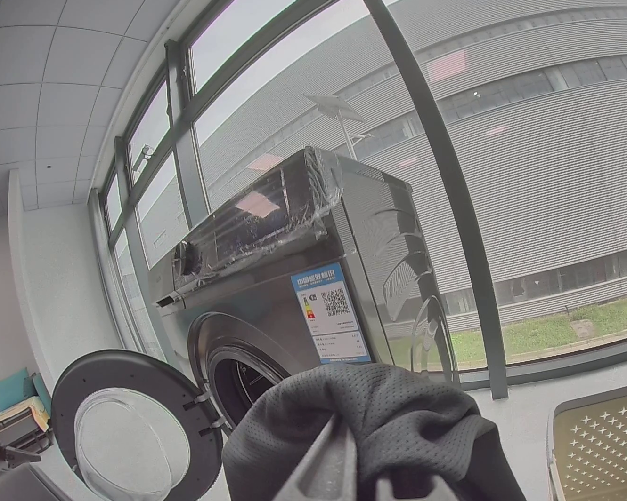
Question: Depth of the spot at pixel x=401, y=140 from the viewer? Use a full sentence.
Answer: The estimated depth of the spot at pixel x=401, y=140 from the camera is 859 mm.

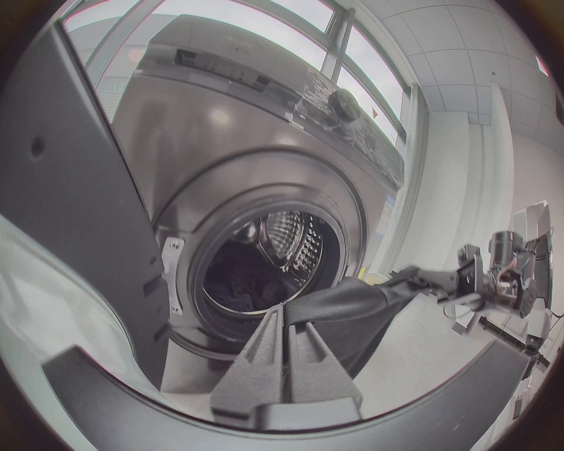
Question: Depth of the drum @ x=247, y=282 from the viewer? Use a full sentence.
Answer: The estimated depth of the drum @ x=247, y=282 from the camera is 433 mm.

